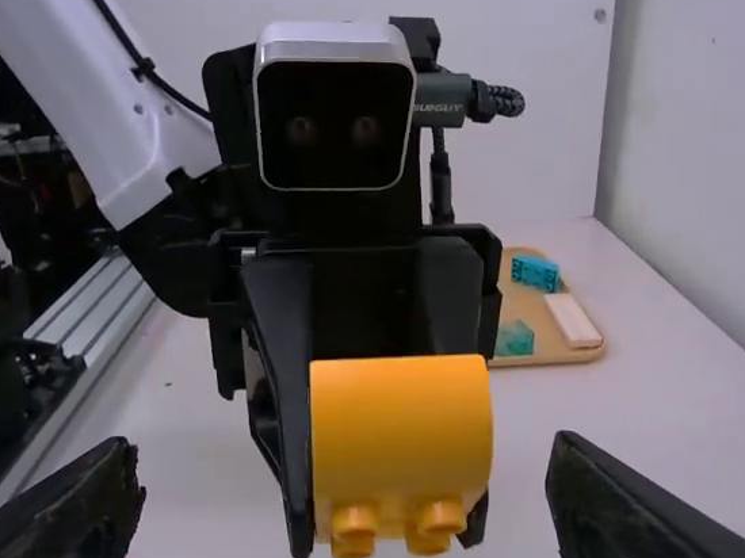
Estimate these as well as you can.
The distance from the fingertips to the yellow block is 0.015 m.
